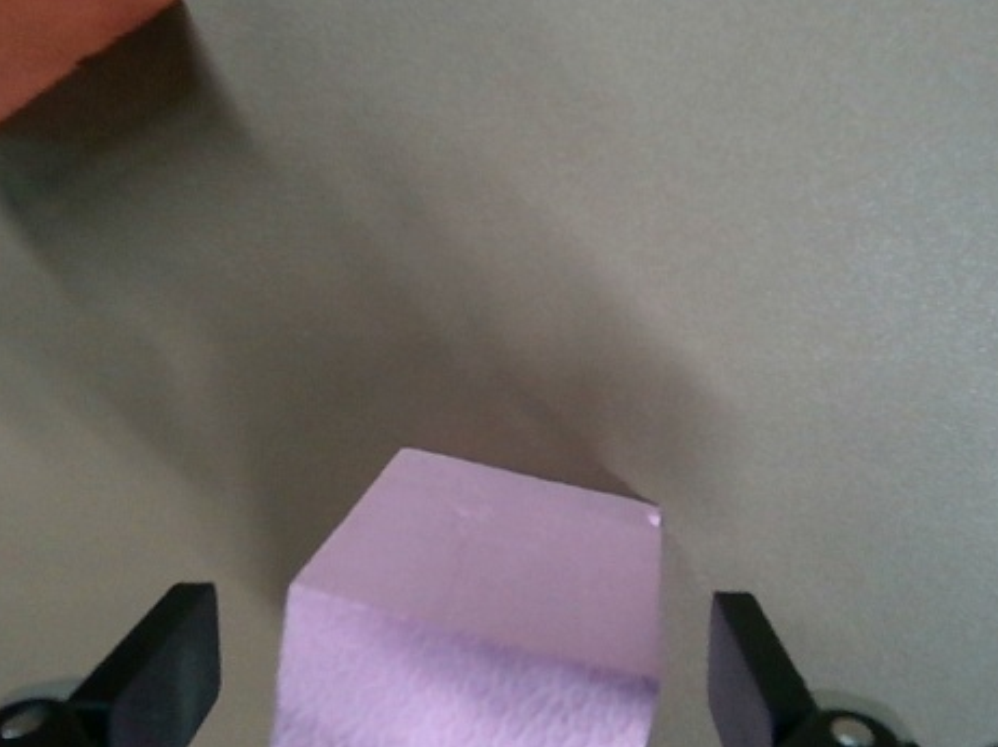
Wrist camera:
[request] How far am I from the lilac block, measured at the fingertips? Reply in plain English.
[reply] Distance from the claw tips to the lilac block is estimated at 4.2 centimeters.
